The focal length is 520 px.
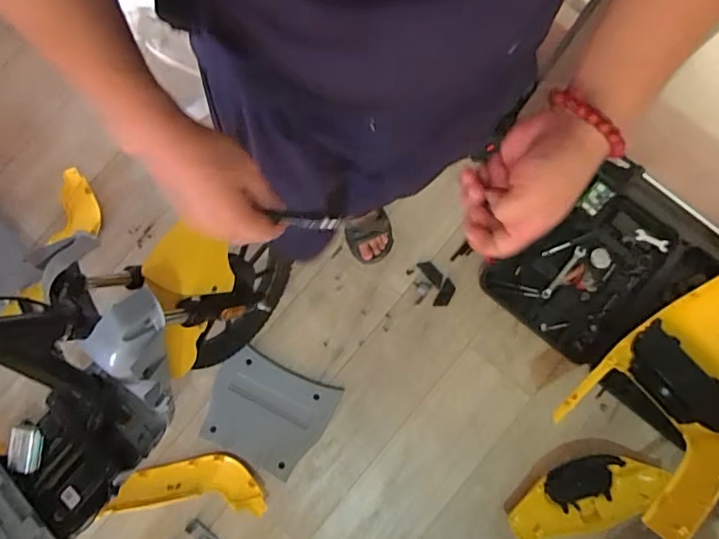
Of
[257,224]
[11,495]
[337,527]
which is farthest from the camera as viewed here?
[337,527]

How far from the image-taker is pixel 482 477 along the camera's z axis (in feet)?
4.058

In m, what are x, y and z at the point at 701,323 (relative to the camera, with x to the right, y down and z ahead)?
(0.800, 0.128, 1.248)

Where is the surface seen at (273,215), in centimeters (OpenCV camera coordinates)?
(-7.4, -4.6, 44.4)

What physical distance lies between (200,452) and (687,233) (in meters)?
1.316

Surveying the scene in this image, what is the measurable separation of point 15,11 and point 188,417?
109.2cm

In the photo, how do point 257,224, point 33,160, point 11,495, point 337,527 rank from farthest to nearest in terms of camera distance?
point 33,160
point 337,527
point 11,495
point 257,224

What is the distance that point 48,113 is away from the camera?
56.15 inches

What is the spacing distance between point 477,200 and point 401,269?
34.75 inches

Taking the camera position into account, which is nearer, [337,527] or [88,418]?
[88,418]

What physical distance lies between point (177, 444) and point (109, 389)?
31.1 centimetres

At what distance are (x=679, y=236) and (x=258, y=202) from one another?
48.95 inches

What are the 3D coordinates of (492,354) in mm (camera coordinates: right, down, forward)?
(327, 212, 1295)

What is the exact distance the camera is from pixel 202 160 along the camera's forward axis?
40.0 cm

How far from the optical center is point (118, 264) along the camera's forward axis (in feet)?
4.361

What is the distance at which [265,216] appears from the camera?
43.7 cm

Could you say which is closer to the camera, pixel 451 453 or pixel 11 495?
pixel 11 495

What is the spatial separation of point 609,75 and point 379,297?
972mm

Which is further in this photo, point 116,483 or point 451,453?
point 451,453

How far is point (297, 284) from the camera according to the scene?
1.313 metres

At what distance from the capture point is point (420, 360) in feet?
4.253

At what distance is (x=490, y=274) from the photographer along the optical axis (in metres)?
1.309

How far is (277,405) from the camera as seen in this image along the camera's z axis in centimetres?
124.7
